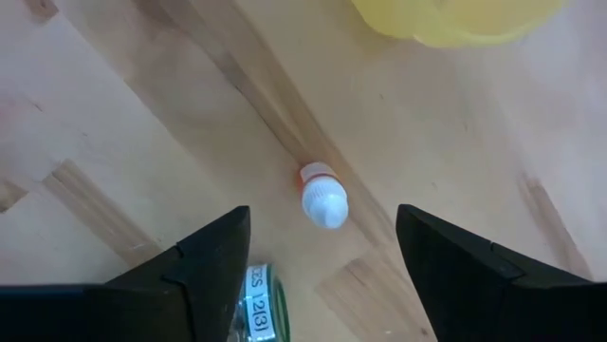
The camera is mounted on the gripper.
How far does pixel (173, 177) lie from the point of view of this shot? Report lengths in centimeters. 14.6
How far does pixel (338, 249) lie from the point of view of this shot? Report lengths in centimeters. 16.2
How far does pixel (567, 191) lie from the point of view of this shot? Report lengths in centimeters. 16.3
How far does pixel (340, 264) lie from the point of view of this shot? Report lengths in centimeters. 16.4
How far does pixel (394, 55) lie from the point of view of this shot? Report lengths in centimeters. 13.9
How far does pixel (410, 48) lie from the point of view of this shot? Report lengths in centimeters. 13.8
